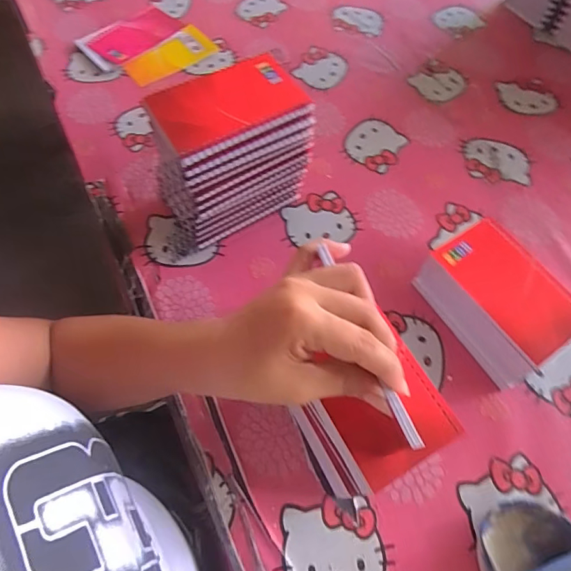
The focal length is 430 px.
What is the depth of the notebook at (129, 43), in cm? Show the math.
Edges: (89, 60), (173, 18)
Real size ≈ 13.8 cm
Apparent size = √((173 − 89)² + (60 − 18)²) = 94 px
Distance = focal length × real size ÷ apparent size = 430 × 13.8 ÷ 94 = 63.1 cm
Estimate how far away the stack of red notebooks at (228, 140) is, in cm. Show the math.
Edges: (158, 177), (315, 120)
Real size ≈ 17.1 cm
Apparent size = √((315 − 158)² + (177 − 120)²) = 167 px
Distance = focal length × real size ÷ apparent size = 430 × 17.1 ÷ 167 = 44.0 cm
